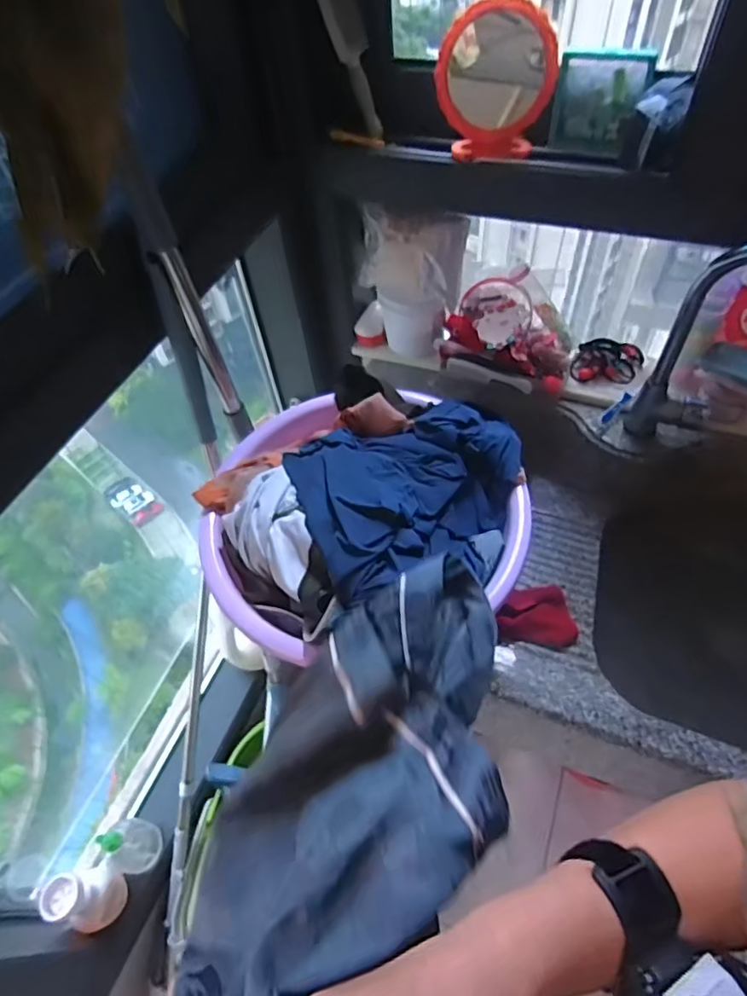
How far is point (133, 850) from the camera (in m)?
0.98
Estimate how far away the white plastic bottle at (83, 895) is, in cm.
94.1
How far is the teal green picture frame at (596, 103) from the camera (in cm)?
71.4
